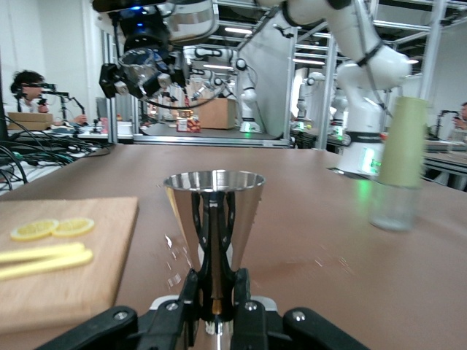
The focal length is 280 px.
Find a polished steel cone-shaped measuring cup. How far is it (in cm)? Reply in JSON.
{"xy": [214, 203], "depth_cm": 10.7}
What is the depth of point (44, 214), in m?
0.455
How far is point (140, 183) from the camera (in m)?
0.743
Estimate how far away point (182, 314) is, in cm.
11.4
